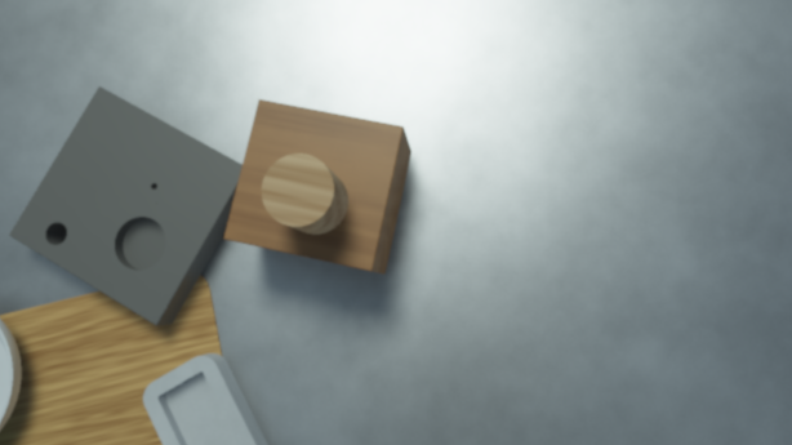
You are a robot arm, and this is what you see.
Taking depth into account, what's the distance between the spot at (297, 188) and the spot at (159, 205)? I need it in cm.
13.3
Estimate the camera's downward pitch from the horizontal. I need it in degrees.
82
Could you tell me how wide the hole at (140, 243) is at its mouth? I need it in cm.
3.3
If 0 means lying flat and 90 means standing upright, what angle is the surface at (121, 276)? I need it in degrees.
0
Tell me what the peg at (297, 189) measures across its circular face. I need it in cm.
3.5
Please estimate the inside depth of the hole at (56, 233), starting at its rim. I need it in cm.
1.8
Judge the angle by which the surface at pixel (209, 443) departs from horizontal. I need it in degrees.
0
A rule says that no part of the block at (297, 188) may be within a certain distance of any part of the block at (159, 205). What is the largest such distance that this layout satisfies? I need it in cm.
1.1
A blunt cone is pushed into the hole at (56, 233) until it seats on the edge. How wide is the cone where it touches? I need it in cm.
1.4
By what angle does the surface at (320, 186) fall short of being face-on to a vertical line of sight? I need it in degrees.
0
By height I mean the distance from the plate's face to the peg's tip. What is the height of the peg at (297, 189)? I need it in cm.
4.1
